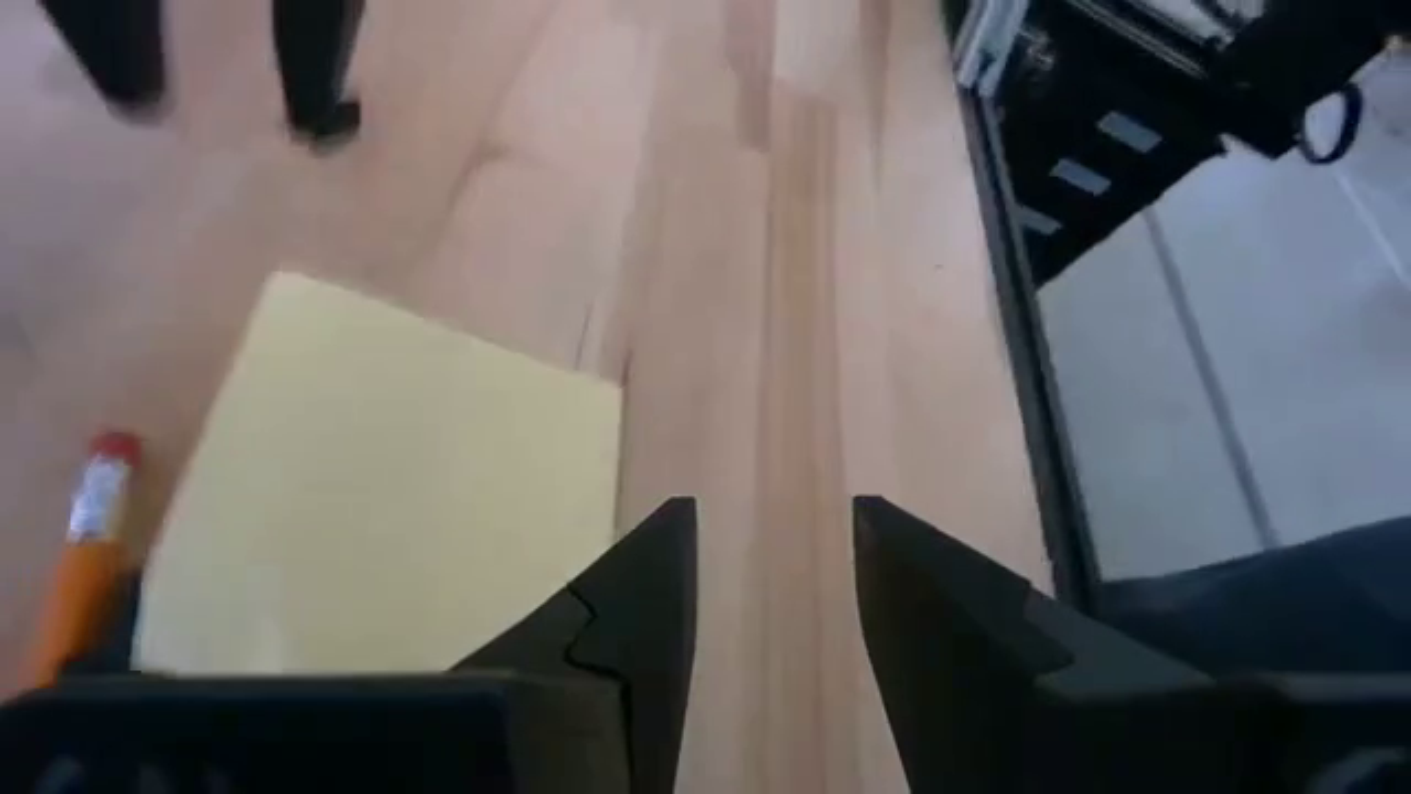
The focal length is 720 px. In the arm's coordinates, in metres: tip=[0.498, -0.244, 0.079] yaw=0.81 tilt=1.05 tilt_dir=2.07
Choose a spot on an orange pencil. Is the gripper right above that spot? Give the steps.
Orange pencil: pixel (91, 561)
Going straight down, the gripper lands at: (625, 644)
Error right in the image ≈ -0.098 m
Error up in the image ≈ 0.001 m
Image right, in the arm's axes = (cos(yaw), sin(yaw)) = (cos(0.81), sin(0.81)) = (0.689, 0.724)
Image up, in the arm's axes = (-sin(yaw), cos(yaw)) = (-0.724, 0.689)
Move = error right · image right + error up · image up = -0.098 · (0.689, 0.724) + 0.001 · (-0.724, 0.689) = (-0.068, -0.070) m
Target = tip + move = (0.498, -0.244) + (-0.068, -0.070) = (0.430, -0.314) m
Length of the move = √((-0.068)² + (-0.070)²) = 0.098 m
Lined up (within 0.02 m)? 0.098 ≥ 0.02, so no
